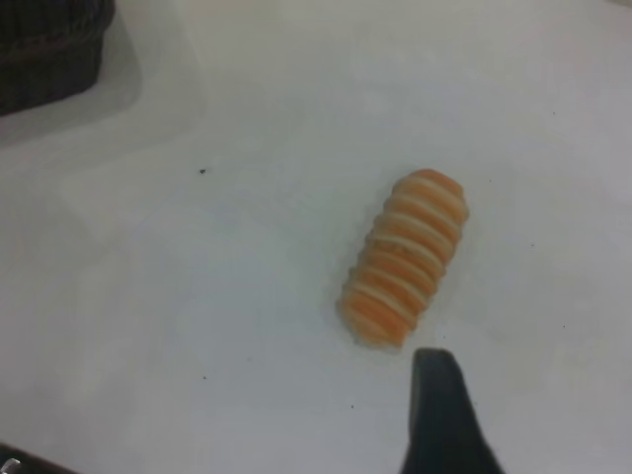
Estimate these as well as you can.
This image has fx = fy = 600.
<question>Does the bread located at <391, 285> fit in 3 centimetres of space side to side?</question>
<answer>No.</answer>
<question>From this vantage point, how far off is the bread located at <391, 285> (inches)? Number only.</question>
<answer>16.4</answer>
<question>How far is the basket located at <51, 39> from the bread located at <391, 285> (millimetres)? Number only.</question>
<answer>301</answer>
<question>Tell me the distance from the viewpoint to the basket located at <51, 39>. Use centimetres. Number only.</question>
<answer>43.7</answer>
